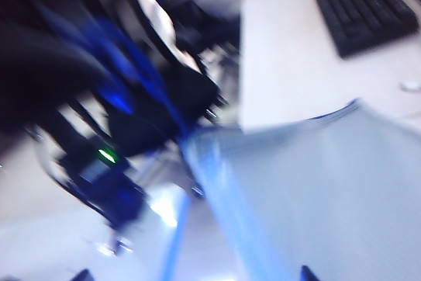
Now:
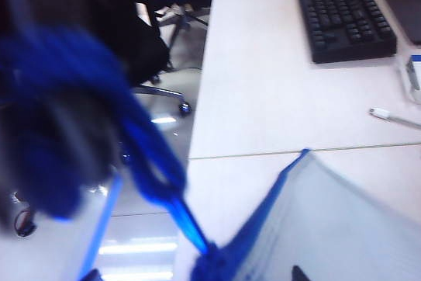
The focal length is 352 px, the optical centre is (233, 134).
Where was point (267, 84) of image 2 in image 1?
[301, 88]
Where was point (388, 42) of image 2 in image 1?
[408, 21]
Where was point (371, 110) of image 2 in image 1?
[402, 85]
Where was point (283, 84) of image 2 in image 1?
[315, 84]
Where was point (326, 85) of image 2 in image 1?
[356, 75]
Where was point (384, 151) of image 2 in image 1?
[420, 119]
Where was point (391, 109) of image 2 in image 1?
out of view
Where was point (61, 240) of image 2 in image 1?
[146, 251]
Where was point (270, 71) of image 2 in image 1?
[302, 75]
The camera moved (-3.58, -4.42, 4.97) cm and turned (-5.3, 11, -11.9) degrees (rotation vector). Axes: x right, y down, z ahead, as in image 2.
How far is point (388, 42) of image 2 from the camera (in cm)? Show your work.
Match in image 1: (408, 21)
Lens distortion: small
Without the rotation = (408, 21) rotated by (5.3, -11, 11.9) degrees = (355, 25)
Parallax in x = 355 - 388 = -33 px
Pixels from centre = 355 - 233 = 122 px
Depth = (focal length * move right - pixels from centre * move ahead) / parallax = (352 * (-3.58) - 122 * 4.97) / (-33) = (-1260.16 - 606.34) / (-33) = -1866.5 / (-33) = 56.6 cm
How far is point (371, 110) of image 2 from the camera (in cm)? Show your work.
Match in image 1: (402, 85)
Lens distortion: small
Without the rotation = (402, 85) rotated by (5.3, -11, 11.9) degrees = (336, 83)
Parallax in x = 336 - 371 = -35 px
Pixels from centre = 336 - 233 = 103 px
Depth = (focal length * move right - pixels from centre * move ahead) / parallax = (352 * (-3.58) - 103 * 4.97) / (-35) = (-1260.16 - 511.91) / (-35) = -1772.07 / (-35) = 50.6 cm
